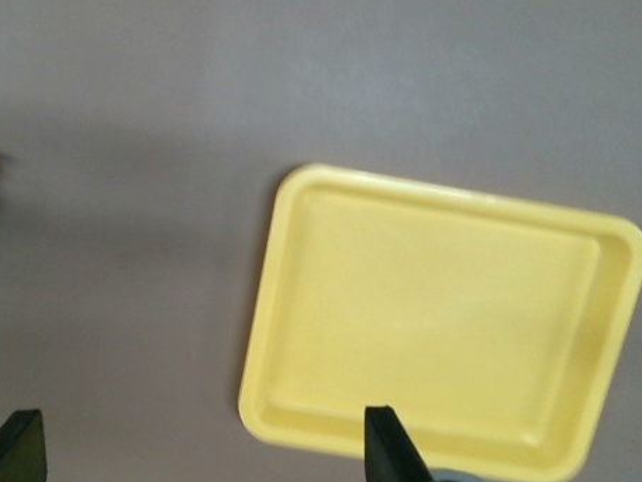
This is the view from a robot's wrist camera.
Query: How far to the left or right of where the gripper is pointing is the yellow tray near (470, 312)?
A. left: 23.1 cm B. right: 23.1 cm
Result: B
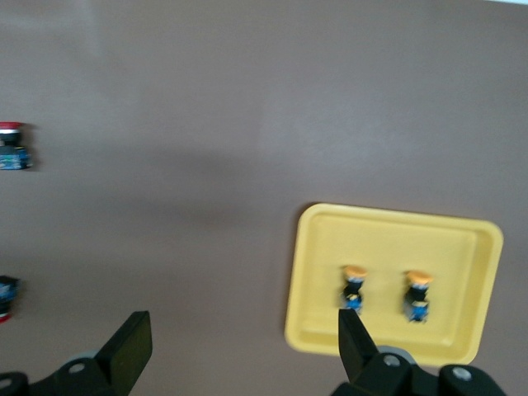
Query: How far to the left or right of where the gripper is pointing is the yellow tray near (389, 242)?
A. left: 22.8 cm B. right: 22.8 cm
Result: B
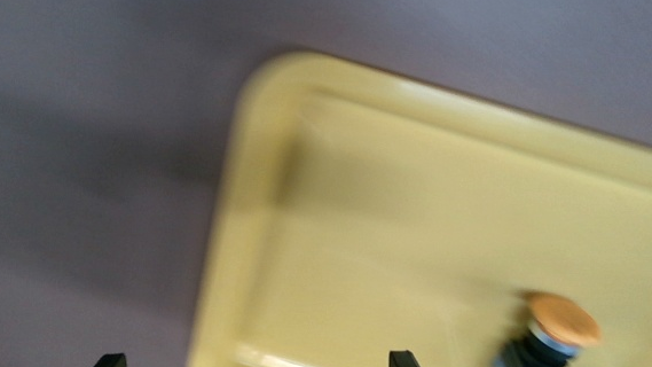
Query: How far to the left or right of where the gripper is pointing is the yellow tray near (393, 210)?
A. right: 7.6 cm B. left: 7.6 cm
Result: A
